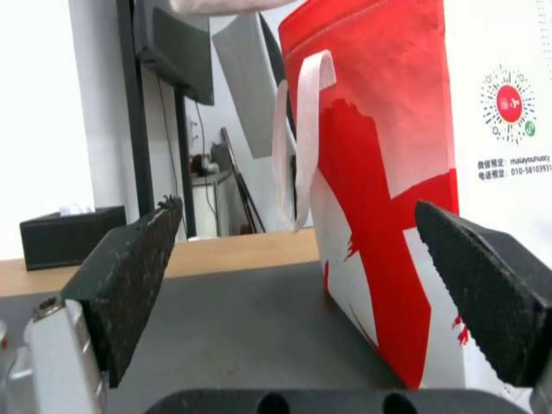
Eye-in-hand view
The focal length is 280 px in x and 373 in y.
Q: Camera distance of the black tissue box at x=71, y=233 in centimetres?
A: 69.2
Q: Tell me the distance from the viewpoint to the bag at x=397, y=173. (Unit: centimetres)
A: 22.5
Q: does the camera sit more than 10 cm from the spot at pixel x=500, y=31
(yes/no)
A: Yes
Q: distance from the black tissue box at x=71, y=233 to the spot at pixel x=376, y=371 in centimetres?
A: 73.7
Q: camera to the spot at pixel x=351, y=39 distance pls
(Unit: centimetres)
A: 23.5
